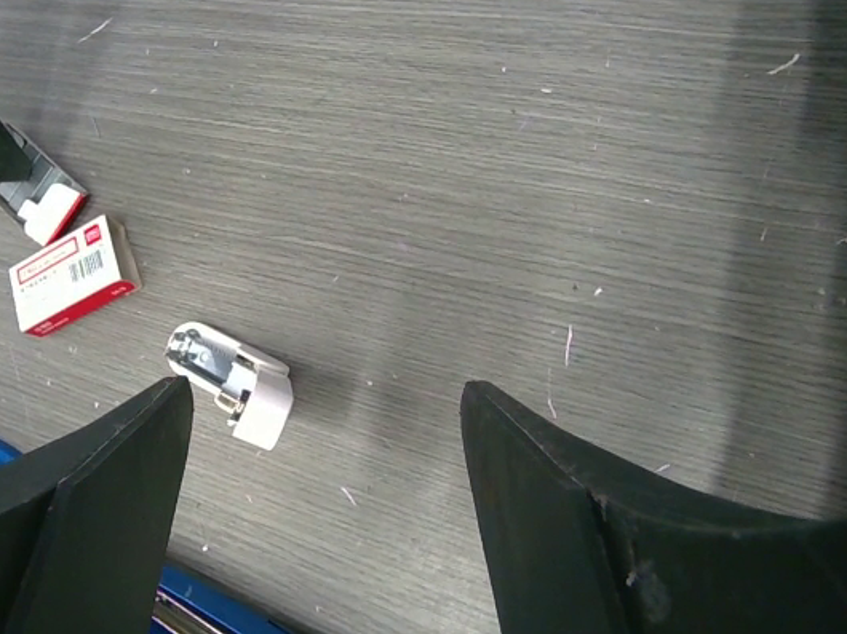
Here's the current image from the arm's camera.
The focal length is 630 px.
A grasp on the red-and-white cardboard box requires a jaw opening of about 4.2 cm.
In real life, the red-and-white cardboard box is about 7.0 cm long.
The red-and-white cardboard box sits 32.0 cm from the camera.
